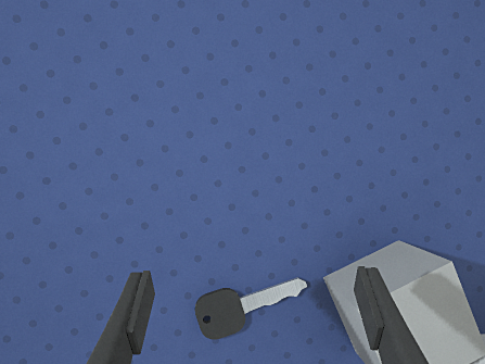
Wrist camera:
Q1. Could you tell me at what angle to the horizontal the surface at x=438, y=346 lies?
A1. 0 deg

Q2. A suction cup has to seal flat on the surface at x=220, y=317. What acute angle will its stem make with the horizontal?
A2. 90 deg

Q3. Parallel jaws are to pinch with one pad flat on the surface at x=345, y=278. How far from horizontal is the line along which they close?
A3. 0 deg

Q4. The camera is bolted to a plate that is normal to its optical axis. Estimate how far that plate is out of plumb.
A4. 83 deg

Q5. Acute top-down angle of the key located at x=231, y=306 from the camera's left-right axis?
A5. 17 deg

